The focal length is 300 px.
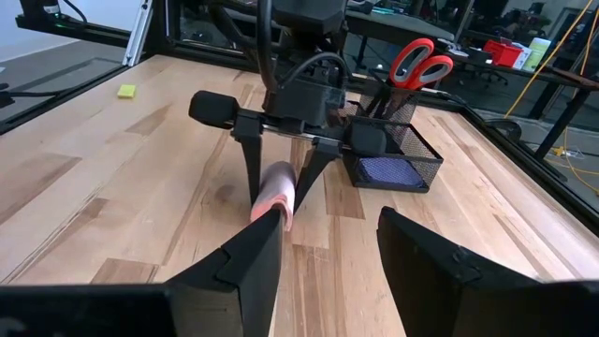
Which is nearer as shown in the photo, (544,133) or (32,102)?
(32,102)

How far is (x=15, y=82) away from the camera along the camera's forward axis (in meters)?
2.014

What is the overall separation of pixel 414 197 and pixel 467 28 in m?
3.912

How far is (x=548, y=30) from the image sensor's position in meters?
3.376

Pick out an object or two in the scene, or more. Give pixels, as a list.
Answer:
- organizer [390, 158]

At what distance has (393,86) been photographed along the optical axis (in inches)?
16.95

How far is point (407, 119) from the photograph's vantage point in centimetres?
45.5

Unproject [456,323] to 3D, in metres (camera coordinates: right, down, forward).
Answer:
(0.030, 0.031, 0.060)

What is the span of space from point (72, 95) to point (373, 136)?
437 millimetres

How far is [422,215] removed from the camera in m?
0.357

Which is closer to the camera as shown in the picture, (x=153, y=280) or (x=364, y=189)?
(x=153, y=280)

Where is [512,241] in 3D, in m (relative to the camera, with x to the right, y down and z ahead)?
(0.240, 0.085, 0.349)

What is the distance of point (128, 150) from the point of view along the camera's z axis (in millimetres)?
352

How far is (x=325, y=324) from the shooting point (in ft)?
0.724

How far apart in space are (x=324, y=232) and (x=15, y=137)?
0.355 meters

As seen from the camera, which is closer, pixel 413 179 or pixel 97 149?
pixel 97 149

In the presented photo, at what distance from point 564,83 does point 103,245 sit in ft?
10.978

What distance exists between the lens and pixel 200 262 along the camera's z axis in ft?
0.217
